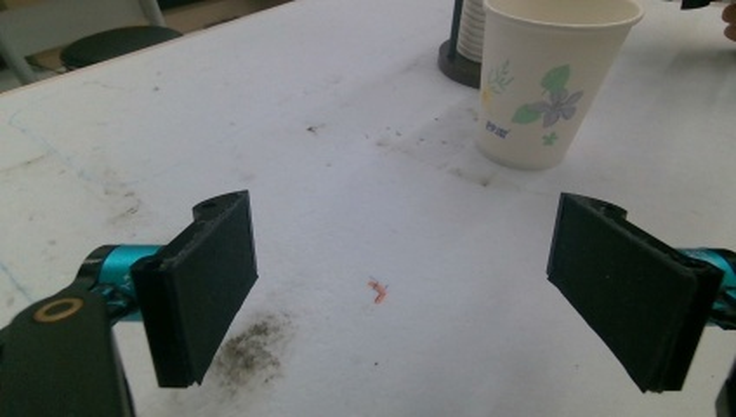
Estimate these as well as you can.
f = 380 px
Operator: What depth does the camera see the spot at 184,204 at? Report lengths in cm.
Robot: 20.2 cm or so.
Operator: Please estimate how far the spot at 25,26 lies from the spot at 450,164. Report lengths in cm.
Robot: roughly 196.6 cm
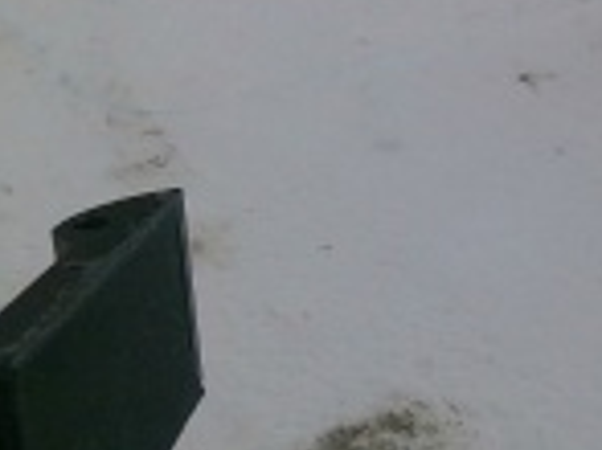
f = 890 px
Operator: What depth does the camera see the spot at 71,177 at? Report lengths in cm.
Robot: 23.9 cm or so.
Operator: Please estimate how far the spot at 100,18 lies from the spot at 448,161. Report lengths in cm.
Robot: roughly 14.7 cm
